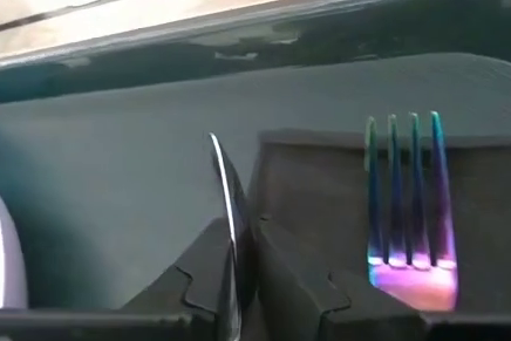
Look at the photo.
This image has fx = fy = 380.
1. In terms of horizontal position, is the gripper to the right of the black napkin at (509, 222)?
No.
2. in this photo, which way does the fork at (403, 205) have to slide to end up at the black napkin at (509, 222): right or left?
Right.
3. Does a forward translation of 7.9 mm carry the gripper's fingertips past the point level with the fork at (403, 205)?
No.
